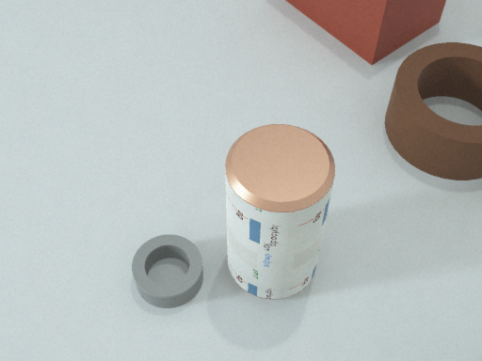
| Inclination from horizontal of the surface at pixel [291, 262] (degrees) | 90° |
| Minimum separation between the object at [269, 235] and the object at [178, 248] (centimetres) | 2 centimeters |
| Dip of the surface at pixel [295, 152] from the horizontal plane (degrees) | 0° |
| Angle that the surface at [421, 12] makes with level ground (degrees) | 90° |
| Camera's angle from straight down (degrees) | 36° |
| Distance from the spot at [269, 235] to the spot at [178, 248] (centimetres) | 10 centimeters |
